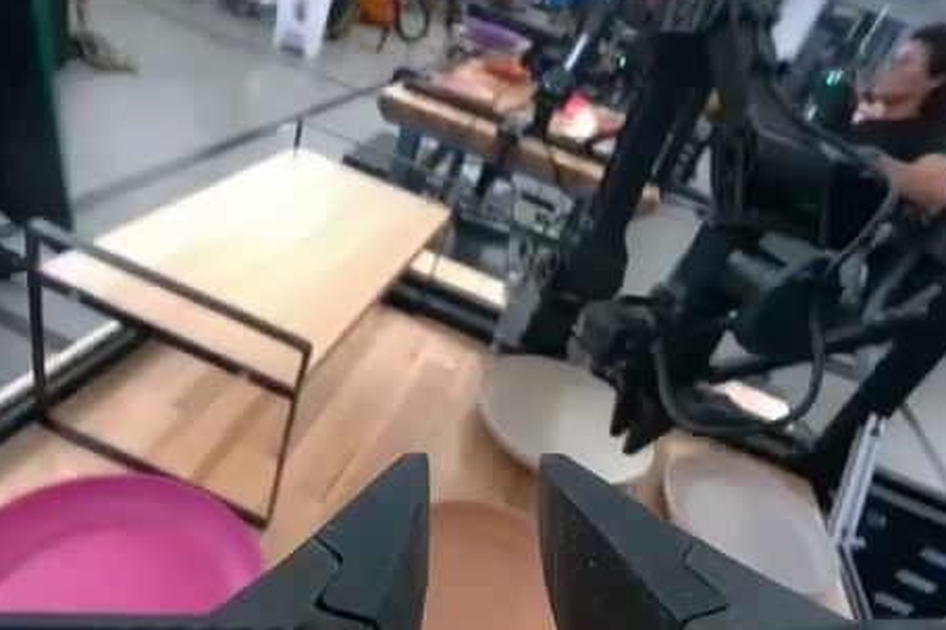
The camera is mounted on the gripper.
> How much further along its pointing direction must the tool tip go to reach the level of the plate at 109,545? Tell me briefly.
Close to 0.294 m.
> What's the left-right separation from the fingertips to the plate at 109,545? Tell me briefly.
That's 0.232 m left.
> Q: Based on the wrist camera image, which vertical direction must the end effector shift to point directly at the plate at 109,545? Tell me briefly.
Down, in the camera frame.
